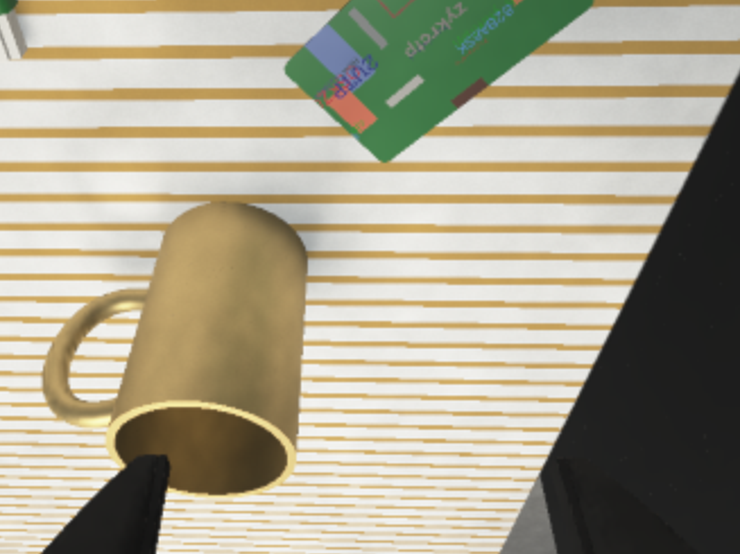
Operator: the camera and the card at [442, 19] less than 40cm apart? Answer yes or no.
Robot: Yes.
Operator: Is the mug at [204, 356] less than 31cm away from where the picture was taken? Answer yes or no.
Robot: Yes.
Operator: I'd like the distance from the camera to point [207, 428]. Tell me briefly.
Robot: The camera is 25.2cm from point [207, 428].
